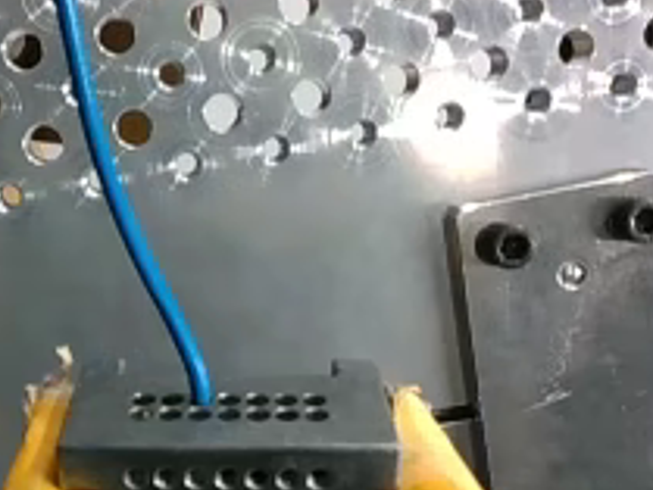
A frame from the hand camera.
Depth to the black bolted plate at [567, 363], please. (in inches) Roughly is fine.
Close to 9 inches.

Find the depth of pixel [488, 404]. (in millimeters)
Roughly 226 millimeters.

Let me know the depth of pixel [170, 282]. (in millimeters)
Maybe 211 millimeters.

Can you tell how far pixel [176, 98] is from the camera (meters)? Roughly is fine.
It's about 0.21 meters away.

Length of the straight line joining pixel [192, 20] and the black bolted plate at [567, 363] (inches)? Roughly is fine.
Looks like 5 inches.

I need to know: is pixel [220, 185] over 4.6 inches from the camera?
Yes

